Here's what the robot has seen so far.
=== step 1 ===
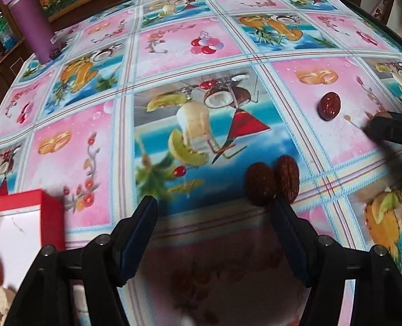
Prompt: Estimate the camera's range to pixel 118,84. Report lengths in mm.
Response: 197 millimeters

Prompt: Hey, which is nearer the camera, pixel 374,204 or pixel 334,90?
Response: pixel 374,204

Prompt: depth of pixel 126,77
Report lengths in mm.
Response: 200 millimeters

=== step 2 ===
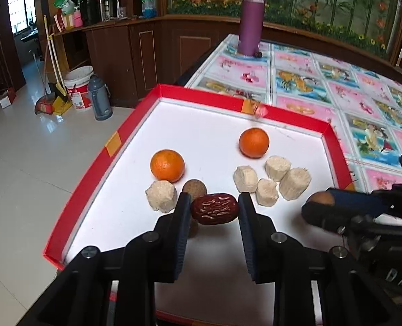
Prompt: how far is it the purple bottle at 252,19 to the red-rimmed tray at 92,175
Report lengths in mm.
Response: 495 millimeters

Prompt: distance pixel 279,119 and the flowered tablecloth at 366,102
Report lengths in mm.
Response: 314 millimeters

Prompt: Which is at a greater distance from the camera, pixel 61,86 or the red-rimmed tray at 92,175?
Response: pixel 61,86

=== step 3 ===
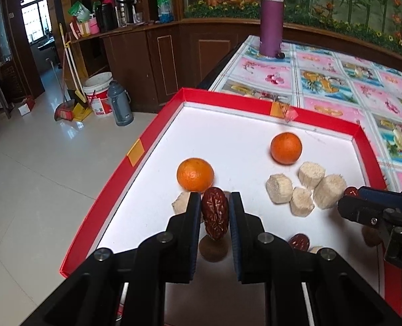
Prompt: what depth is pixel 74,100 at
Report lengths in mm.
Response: 1712 millimeters

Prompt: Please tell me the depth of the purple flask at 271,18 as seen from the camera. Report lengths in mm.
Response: 384 millimeters

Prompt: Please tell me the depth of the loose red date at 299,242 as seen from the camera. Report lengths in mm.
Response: 129 millimeters

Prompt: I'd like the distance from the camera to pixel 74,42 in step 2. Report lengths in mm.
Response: 1368 millimeters

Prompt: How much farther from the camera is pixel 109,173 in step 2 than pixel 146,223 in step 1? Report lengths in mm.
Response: 95 millimeters

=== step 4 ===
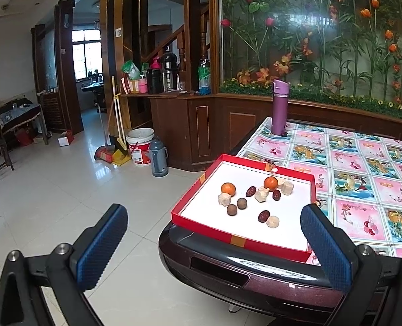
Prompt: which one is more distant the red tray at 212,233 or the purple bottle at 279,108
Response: the purple bottle

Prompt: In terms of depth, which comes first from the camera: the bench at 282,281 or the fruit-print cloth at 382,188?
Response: the bench

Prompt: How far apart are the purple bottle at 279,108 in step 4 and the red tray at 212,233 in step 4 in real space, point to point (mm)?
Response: 572 millimeters

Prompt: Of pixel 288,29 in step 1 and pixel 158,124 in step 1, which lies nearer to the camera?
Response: pixel 158,124 in step 1

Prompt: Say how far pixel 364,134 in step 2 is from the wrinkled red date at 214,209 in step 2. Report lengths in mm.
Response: 331 millimeters

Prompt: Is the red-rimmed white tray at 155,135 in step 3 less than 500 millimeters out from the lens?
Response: yep

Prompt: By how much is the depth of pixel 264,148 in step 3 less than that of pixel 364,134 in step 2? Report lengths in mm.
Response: 57 millimeters

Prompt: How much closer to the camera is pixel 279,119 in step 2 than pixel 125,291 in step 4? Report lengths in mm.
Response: 604 millimeters

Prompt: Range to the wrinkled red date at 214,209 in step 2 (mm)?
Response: 110 millimeters

